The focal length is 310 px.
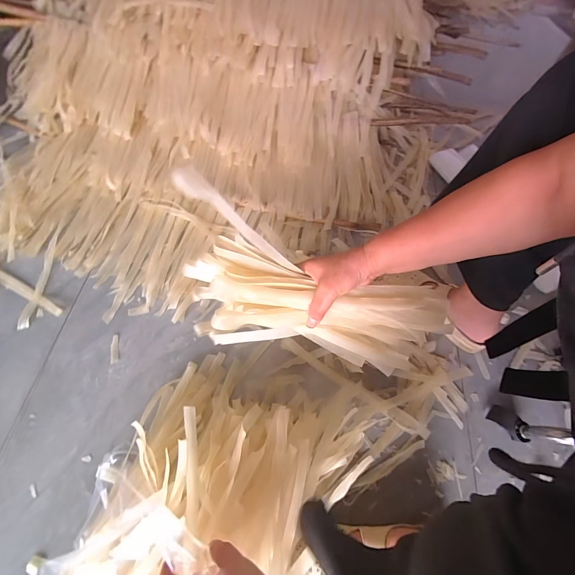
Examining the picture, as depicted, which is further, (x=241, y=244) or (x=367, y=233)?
(x=367, y=233)

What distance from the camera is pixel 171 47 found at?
817 millimetres

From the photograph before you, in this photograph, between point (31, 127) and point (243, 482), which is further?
point (31, 127)

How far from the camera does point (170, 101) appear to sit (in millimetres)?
868

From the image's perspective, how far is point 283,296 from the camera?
1.306 feet

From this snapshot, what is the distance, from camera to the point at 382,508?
0.50 meters

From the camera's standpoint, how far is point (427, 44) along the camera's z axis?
2.748 ft

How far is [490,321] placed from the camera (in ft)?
1.90

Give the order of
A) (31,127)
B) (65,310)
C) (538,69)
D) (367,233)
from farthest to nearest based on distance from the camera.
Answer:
(538,69) → (31,127) → (367,233) → (65,310)

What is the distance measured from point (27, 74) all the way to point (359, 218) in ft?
3.08

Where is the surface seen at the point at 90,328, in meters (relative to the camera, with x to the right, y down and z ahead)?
(-0.397, 0.082, 0.629)

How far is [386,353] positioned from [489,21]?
5.826ft

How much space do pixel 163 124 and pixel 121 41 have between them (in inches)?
8.43

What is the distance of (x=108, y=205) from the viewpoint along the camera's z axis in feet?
2.50

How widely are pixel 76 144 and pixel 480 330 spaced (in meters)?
1.06

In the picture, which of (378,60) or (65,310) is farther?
(378,60)

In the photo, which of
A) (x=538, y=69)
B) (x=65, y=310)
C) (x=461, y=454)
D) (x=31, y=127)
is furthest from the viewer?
(x=538, y=69)

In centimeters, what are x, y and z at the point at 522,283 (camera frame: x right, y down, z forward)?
(38.9, -0.7, 51.5)

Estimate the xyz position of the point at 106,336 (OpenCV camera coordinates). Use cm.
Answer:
(-36.1, 9.9, 62.1)

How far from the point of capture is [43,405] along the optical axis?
1.825ft

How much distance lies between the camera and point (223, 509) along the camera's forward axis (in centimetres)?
36.9

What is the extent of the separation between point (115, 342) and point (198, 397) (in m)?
0.21

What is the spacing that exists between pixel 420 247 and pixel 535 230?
11.1 cm
